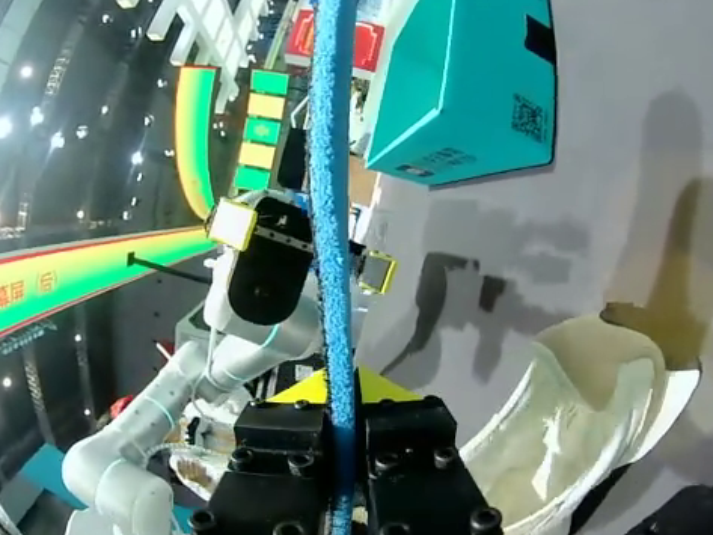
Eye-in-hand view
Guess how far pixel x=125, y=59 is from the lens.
Estimated at 399.1 centimeters.
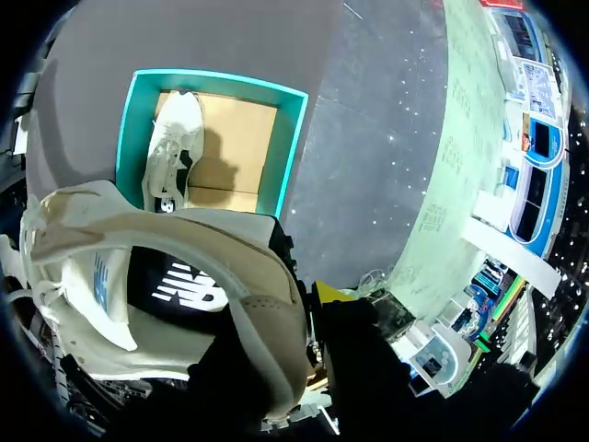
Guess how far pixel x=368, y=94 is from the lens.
Estimated at 126.6 centimeters.
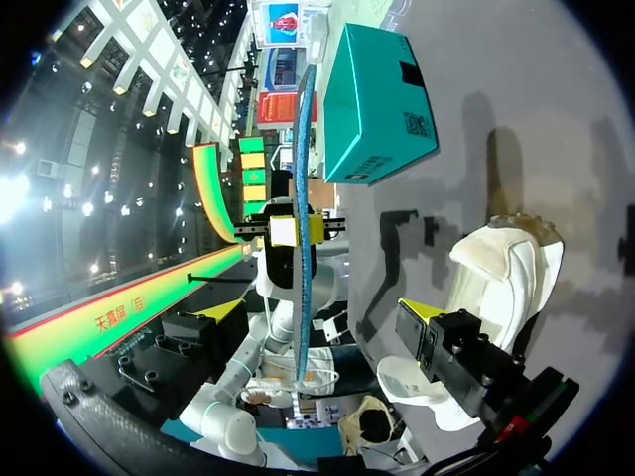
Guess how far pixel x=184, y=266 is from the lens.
Estimated at 608.4 centimeters.
